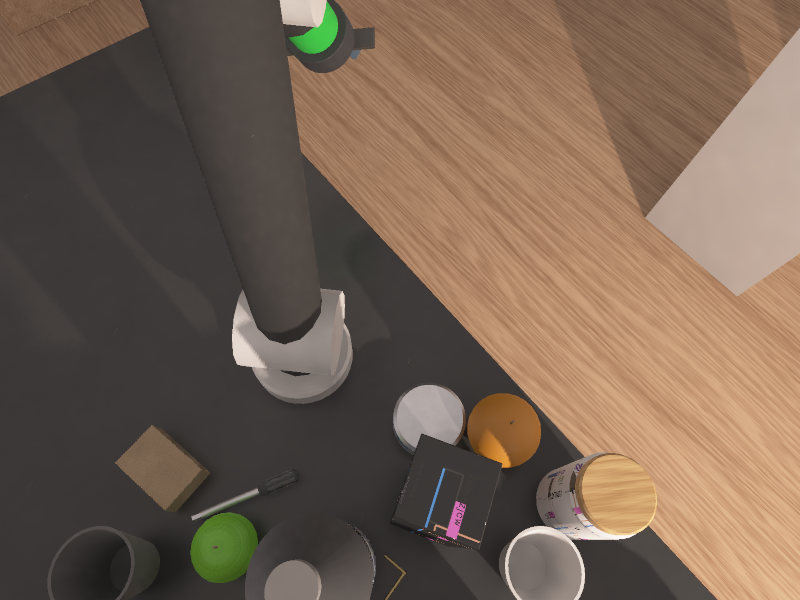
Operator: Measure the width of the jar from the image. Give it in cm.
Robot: I'd say 7.6 cm.
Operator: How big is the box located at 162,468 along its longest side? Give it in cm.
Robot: 8.5 cm.
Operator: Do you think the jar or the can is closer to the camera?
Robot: That's the jar.
